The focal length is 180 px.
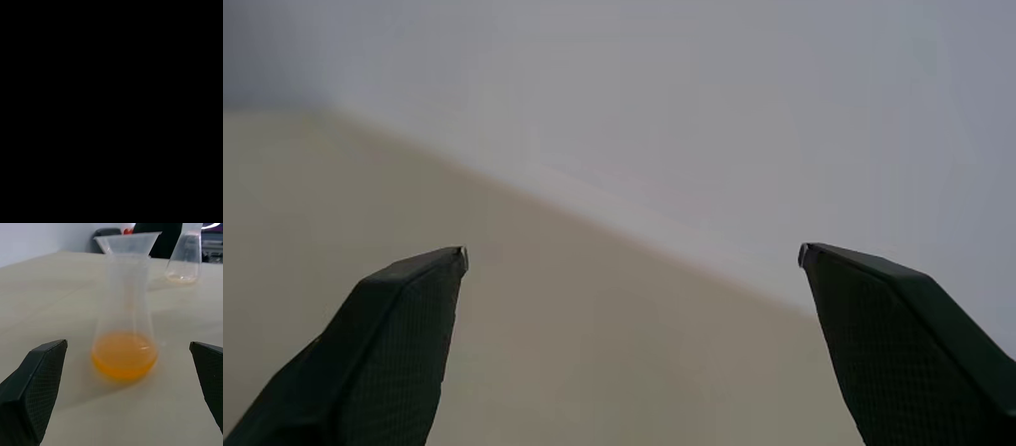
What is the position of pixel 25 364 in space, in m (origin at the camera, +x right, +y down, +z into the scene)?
(-0.032, 0.011, 0.068)

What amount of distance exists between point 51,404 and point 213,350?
0.074m

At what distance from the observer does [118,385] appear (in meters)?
0.203

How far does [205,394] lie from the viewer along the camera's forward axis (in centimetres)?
8.4

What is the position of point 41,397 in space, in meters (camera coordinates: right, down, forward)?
(-0.026, 0.023, 0.068)

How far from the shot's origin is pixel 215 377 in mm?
77

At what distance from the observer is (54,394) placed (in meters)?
0.083

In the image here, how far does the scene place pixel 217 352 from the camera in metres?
0.076

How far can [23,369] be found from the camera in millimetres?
65

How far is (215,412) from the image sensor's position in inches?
2.97

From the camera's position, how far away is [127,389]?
0.199 m

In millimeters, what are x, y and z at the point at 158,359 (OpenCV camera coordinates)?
(61, 32, 237)

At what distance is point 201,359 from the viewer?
0.089 meters
